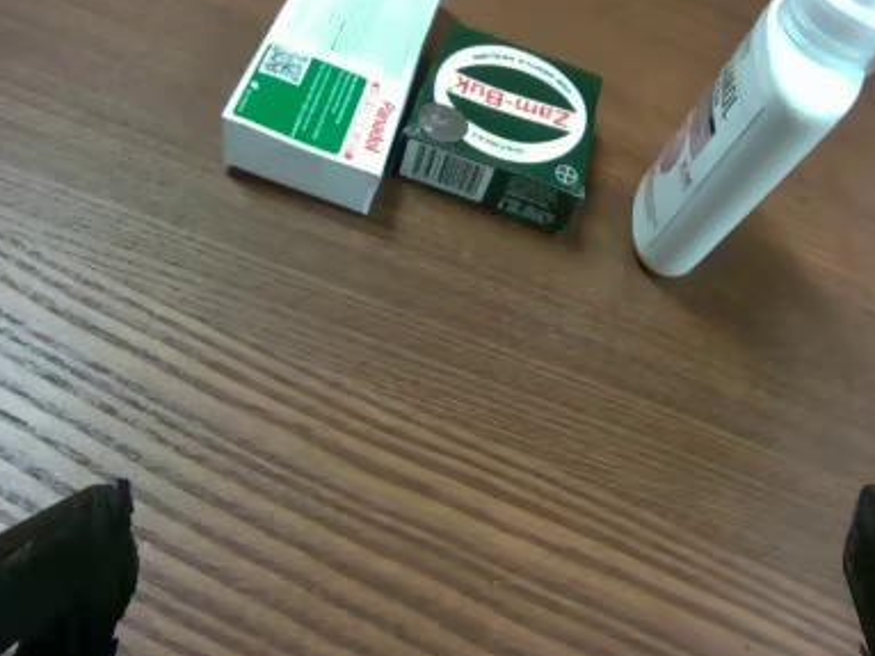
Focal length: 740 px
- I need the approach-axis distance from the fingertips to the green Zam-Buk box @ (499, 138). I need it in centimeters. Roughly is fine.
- ~18 centimeters
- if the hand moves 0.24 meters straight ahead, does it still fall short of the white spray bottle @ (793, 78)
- no
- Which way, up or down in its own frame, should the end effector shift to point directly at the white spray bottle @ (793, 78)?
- up
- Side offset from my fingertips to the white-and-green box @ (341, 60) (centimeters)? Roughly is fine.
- left 5 centimeters
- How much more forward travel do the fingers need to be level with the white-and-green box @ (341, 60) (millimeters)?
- ~181 millimeters
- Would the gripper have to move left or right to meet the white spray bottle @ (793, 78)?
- right
